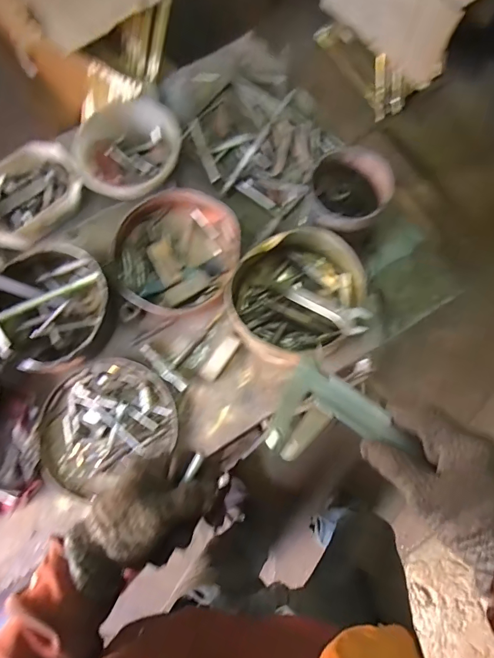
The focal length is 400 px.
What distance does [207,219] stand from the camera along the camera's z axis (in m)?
0.68

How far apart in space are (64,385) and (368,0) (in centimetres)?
146.5

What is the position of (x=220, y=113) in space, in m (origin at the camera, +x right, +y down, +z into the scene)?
(-0.046, -0.381, 0.714)

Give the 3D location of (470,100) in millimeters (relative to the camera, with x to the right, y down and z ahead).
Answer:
(751, -769, 1358)

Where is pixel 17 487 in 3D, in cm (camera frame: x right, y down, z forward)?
(-33.0, 22.9, 58.2)

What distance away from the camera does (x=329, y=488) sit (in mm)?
1217

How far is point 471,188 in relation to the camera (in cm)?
147.6

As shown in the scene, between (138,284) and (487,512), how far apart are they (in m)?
0.54

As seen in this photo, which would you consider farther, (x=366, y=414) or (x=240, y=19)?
(x=240, y=19)

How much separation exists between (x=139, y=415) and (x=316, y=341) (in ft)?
0.94

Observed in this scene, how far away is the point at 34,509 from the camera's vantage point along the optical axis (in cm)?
58.2

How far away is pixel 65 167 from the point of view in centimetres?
64.7

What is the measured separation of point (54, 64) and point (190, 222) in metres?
0.96

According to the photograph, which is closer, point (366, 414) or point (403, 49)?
point (366, 414)

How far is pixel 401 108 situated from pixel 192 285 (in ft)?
4.10

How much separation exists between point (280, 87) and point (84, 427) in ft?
2.12

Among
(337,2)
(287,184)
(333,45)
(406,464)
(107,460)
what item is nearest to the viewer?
(406,464)

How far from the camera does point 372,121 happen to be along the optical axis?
1.48 meters

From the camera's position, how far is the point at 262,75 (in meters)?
0.71

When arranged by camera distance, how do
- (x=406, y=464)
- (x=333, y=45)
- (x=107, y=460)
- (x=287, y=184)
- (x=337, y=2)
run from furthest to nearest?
(x=333, y=45) → (x=337, y=2) → (x=287, y=184) → (x=107, y=460) → (x=406, y=464)

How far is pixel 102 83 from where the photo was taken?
1.37 m

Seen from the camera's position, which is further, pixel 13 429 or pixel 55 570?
pixel 13 429

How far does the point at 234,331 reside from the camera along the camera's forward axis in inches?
24.81
